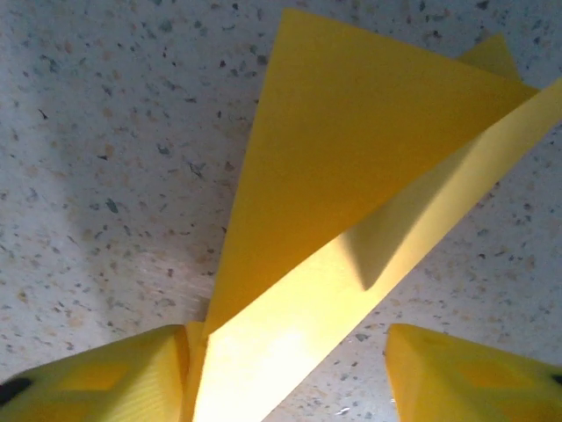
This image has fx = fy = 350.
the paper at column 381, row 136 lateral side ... right
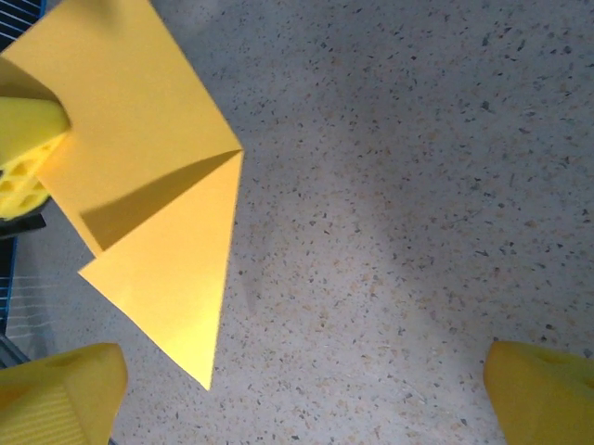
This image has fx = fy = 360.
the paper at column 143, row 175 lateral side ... left
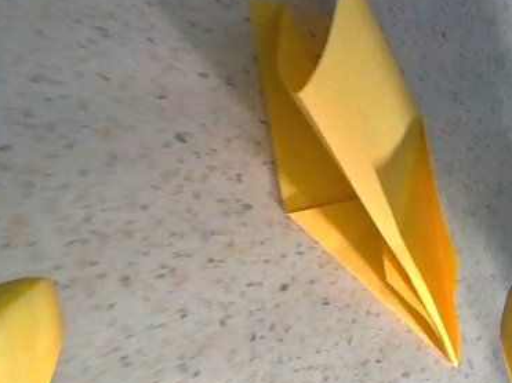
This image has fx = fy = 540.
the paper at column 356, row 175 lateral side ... right
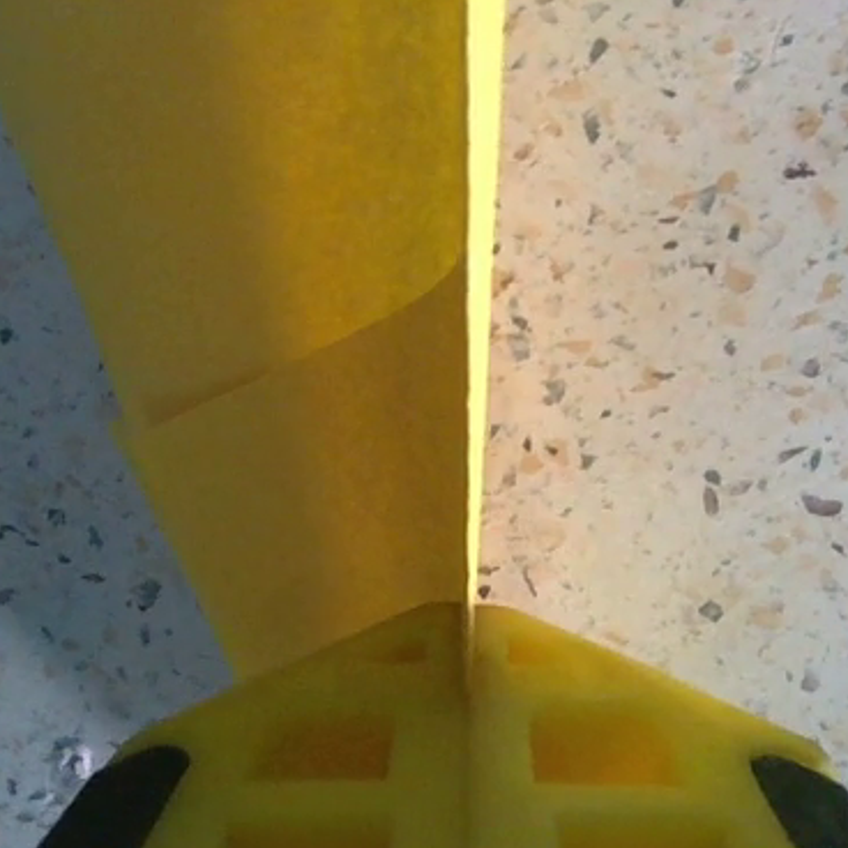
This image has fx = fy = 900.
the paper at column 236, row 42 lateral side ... left
